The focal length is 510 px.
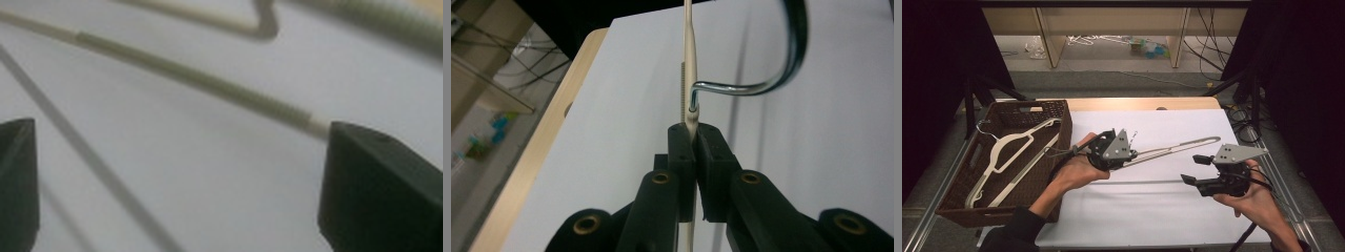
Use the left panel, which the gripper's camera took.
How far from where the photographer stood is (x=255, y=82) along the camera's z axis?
37.7 cm

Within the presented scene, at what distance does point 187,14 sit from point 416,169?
335mm

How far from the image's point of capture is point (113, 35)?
0.38 meters

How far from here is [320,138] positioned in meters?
0.35

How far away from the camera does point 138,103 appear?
34.6 centimetres

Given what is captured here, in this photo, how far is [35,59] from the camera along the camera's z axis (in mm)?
355

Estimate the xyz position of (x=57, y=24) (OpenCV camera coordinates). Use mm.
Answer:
(-129, -80, 383)

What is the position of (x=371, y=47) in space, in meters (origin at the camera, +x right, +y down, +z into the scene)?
(0.115, -0.061, 0.421)

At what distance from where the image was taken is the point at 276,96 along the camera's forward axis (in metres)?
0.37

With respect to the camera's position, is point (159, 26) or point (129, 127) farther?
point (159, 26)

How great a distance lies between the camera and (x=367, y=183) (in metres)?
0.09

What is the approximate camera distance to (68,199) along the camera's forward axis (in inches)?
11.46

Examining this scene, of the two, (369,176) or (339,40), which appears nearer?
(369,176)

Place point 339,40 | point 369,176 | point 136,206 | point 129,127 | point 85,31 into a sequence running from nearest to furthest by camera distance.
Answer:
point 369,176 < point 136,206 < point 129,127 < point 85,31 < point 339,40

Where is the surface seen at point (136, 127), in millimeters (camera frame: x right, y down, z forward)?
(-57, 1, 333)

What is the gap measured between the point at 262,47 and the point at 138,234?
185 millimetres

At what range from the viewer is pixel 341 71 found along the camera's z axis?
1.312 ft

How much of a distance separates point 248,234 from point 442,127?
0.17 metres

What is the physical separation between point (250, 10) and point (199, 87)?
104 millimetres

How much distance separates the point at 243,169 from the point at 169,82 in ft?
0.28

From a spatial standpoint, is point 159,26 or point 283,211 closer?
point 283,211

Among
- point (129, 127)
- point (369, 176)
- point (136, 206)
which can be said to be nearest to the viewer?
point (369, 176)

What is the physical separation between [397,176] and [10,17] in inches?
14.08
